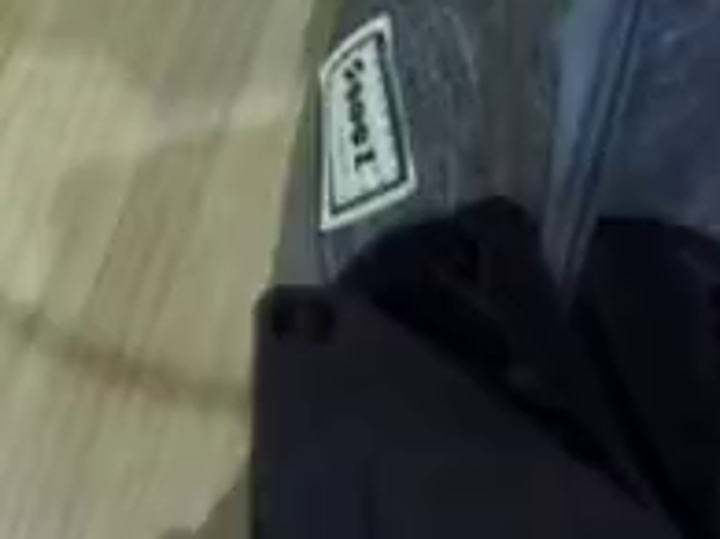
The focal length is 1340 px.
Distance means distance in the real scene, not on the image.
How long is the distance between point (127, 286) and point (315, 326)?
0.108m

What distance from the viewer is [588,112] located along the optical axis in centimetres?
19.5

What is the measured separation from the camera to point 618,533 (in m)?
0.134

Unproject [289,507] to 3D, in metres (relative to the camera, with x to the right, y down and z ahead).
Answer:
(-0.007, 0.023, 0.135)

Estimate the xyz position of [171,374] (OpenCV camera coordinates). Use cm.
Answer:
(-3.6, 2.0, 25.6)

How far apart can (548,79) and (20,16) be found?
0.141m

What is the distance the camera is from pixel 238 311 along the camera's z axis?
26.4 centimetres

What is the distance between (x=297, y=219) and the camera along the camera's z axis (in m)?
0.264

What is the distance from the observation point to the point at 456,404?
0.502 feet

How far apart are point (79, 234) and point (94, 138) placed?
0.078 ft

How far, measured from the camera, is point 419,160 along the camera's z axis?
0.683 ft

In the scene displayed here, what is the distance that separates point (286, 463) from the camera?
141 mm

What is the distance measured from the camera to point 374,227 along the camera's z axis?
0.211m

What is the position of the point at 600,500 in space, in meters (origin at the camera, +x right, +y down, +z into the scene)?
(0.023, 0.022, 0.138)

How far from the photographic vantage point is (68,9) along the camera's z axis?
0.294 metres

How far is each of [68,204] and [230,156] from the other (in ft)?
0.118

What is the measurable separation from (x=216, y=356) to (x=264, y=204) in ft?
0.118
